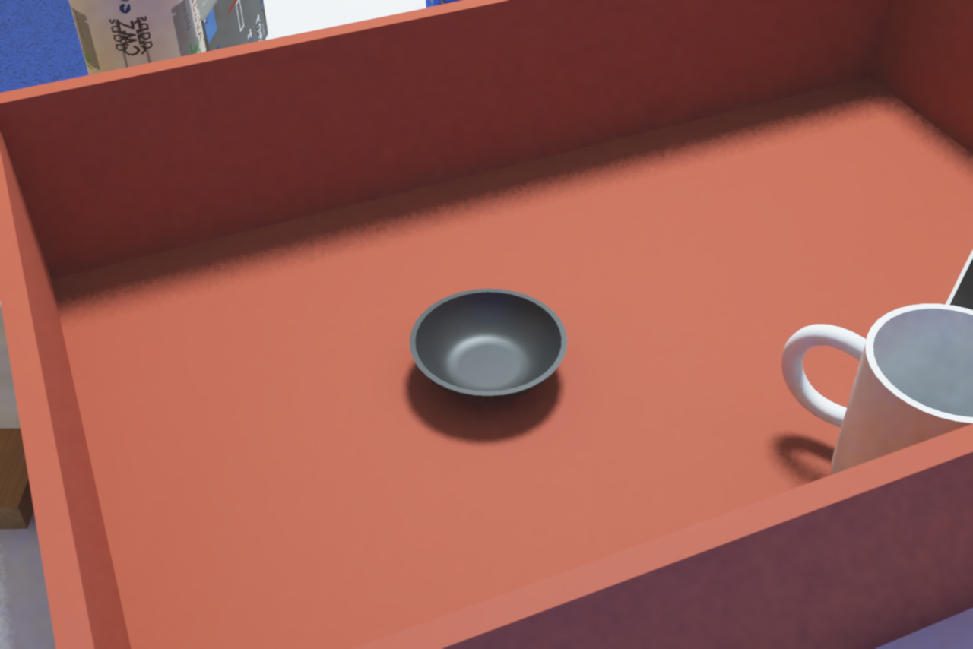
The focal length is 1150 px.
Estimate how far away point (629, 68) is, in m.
0.740
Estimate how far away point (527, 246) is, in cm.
68.8
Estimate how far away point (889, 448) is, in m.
0.500
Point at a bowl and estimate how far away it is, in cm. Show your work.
Location: (488, 344)
Endpoints: (410, 345), (566, 345)
Size in pixels = 566 − 410 = 156 px
True size ≈ 8.1 cm
Distance = focal length × true size ÷ size in pixels = 1150 × 8.1 ÷ 156 = 59.7 cm
